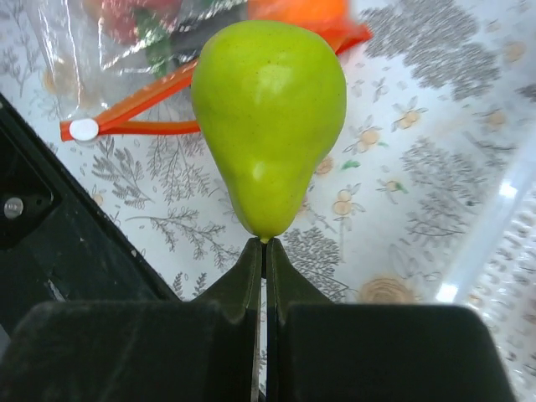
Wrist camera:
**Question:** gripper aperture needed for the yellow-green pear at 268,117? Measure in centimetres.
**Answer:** 6.7cm

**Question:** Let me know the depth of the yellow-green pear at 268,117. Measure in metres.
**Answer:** 0.127m

